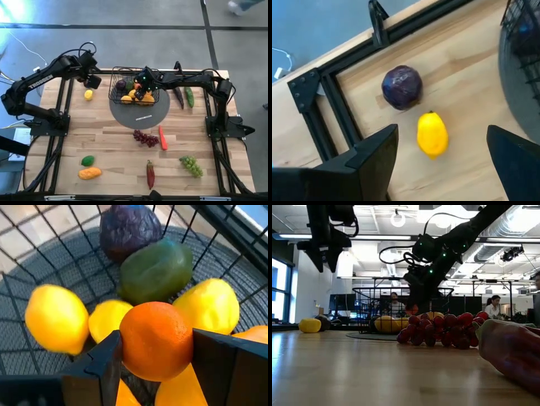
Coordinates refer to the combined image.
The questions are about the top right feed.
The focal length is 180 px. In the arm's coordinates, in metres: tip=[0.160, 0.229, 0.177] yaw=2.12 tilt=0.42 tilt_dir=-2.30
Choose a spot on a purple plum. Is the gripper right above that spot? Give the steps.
Purple plum: at (401, 88)
Where the gripper would land: (452, 120)
Gap right in the image ~ -0.070 m
Gap up in the image ~ 0.047 m
Image right, in the arm's axes = (cos(yaw), sin(yaw)) = (cos(2.12), sin(2.12)) = (-0.522, 0.853)
Image up, in the arm's axes = (-sin(yaw), cos(yaw)) = (-0.853, -0.522)
Move = gap right * image right + gap up * image up = -0.070 * (-0.522, 0.853) + 0.047 * (-0.853, -0.522) = (-0.004, -0.084) m
Goal = tip + move = (0.160, 0.229) + (-0.004, -0.084) = (0.156, 0.145) m
Length of the move = sqrt((-0.004)**2 + (-0.084)**2) = 0.084 m
Lined up (within 0.02 m)? 0.084 >= 0.02, so no
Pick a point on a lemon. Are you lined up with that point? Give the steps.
Lemon: at (432, 134)
Where the gripper would land: (452, 120)
Gap right in the image ~ -0.028 m
Gap up in the image ~ -0.019 m
Image right, in the arm's axes = (cos(yaw), sin(yaw)) = (cos(2.12), sin(2.12)) = (-0.522, 0.853)
Image up, in the arm's axes = (-sin(yaw), cos(yaw)) = (-0.853, -0.522)
Move = gap right * image right + gap up * image up = -0.028 * (-0.522, 0.853) + (-0.019) * (-0.853, -0.522) = (0.031, -0.014) m
Goal = tip + move = (0.160, 0.229) + (0.031, -0.014) = (0.191, 0.215) m
Length of the move = sqrt(0.031**2 + (-0.014)**2) = 0.034 m
Lined up (within 0.02 m)? 0.034 >= 0.02, so no
